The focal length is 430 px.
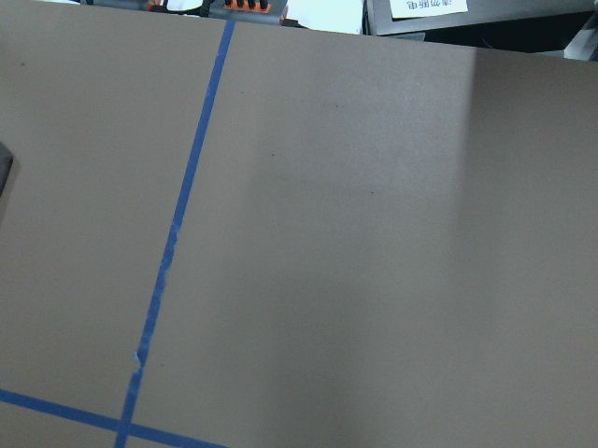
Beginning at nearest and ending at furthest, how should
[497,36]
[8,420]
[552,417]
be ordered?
1. [552,417]
2. [8,420]
3. [497,36]

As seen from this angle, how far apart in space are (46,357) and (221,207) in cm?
20.9

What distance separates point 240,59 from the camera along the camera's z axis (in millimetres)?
439

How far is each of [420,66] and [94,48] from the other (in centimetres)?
34.0

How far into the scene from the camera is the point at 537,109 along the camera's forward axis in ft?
1.31

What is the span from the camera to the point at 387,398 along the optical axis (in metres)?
0.36

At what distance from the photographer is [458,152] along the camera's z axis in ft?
1.30

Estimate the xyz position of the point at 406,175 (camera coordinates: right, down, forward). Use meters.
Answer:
(0.098, -0.044, 0.397)

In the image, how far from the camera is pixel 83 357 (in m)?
0.39

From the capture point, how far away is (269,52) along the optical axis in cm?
43.7

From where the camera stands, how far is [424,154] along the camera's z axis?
0.40 metres

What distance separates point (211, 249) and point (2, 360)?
21.8 cm

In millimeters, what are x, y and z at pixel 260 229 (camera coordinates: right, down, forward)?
(-37, 6, 399)

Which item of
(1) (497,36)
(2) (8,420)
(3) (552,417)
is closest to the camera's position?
(3) (552,417)

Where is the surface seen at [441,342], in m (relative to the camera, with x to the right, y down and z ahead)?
(0.119, 0.101, 0.363)

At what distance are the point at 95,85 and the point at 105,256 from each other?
0.597ft

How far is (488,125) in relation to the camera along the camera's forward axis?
0.40m

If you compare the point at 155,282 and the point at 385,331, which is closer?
the point at 385,331

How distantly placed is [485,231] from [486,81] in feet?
0.48

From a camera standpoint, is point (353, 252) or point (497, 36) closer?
point (353, 252)

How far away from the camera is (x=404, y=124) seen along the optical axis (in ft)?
1.34

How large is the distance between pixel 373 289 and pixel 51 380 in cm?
29.9

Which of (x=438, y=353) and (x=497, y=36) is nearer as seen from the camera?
(x=438, y=353)
